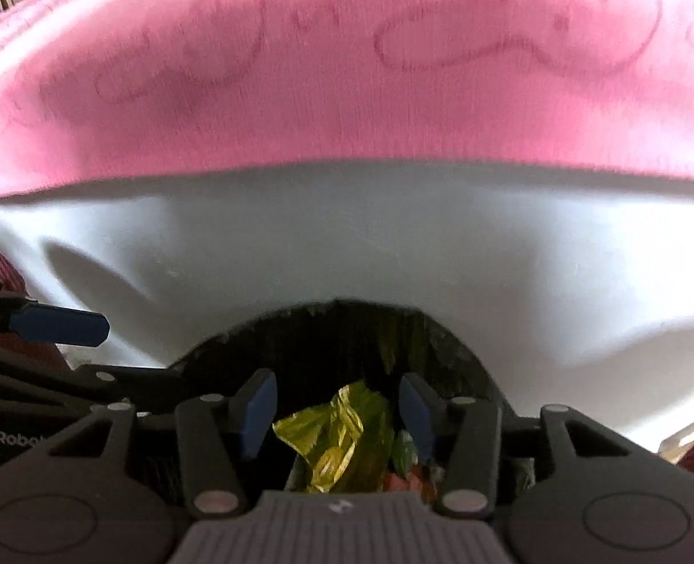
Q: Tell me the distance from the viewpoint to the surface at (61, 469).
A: roughly 5.5 centimetres
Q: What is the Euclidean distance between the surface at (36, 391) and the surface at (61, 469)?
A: roughly 5.9 centimetres
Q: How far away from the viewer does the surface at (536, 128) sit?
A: roughly 13.3 centimetres
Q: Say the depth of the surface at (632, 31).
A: roughly 9.6 centimetres
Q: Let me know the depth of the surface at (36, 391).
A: roughly 9.6 centimetres
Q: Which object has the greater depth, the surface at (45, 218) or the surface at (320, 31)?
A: the surface at (45, 218)
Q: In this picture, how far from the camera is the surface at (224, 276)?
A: roughly 35.1 centimetres
